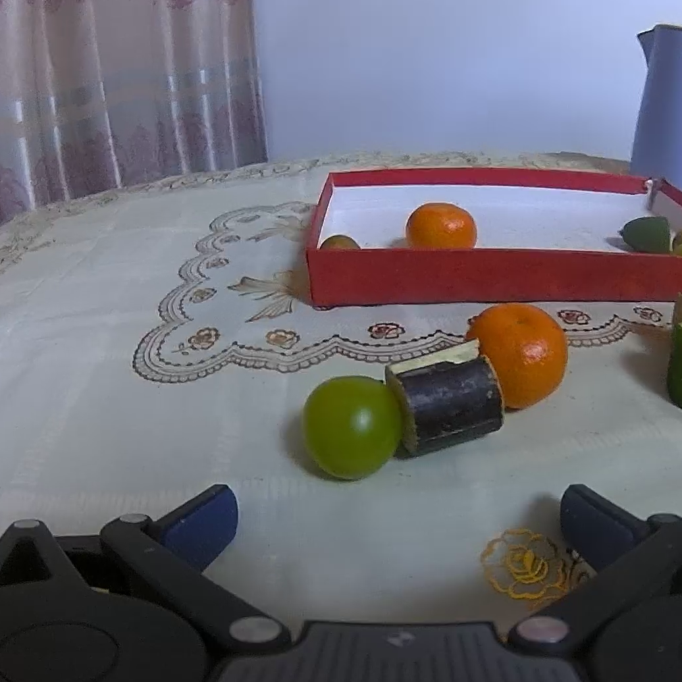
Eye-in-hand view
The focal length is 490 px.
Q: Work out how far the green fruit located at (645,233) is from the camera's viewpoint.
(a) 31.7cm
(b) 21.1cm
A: (a) 31.7cm
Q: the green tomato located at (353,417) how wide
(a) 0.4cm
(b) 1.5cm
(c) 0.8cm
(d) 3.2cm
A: (d) 3.2cm
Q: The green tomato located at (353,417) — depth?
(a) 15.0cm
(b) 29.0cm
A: (a) 15.0cm
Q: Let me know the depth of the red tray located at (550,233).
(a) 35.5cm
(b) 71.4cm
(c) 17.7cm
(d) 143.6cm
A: (a) 35.5cm
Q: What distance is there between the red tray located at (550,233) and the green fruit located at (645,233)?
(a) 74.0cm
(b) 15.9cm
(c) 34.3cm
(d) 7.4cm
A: (d) 7.4cm
